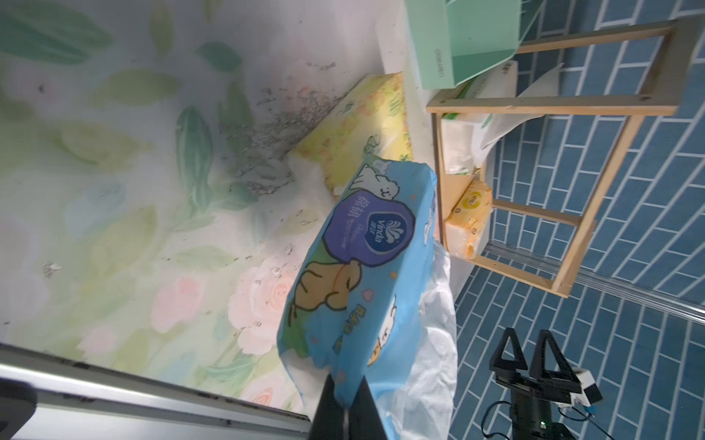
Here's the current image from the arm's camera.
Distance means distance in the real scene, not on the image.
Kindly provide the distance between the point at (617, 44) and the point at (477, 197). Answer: Roughly 12 in.
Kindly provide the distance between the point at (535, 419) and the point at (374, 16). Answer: Roughly 23 in.
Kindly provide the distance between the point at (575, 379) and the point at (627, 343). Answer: Roughly 20 in.
